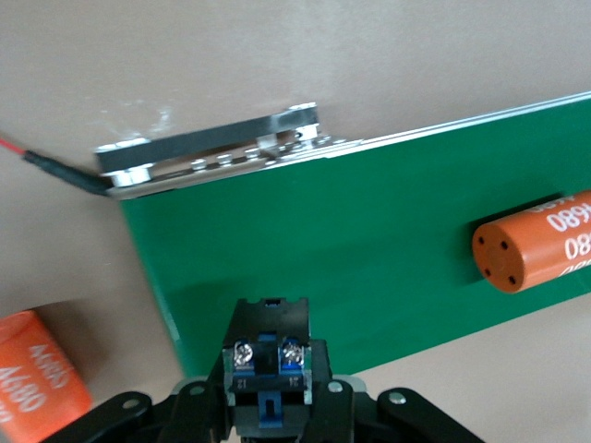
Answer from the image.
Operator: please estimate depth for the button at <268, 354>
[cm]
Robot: Roughly 11.5 centimeters from the viewpoint.
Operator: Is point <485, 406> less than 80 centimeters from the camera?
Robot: Yes.
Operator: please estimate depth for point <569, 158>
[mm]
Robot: Approximately 233 millimeters.
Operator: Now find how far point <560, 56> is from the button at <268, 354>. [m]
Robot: Around 0.337 meters, point to point.
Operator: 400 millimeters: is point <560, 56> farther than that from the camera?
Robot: No.
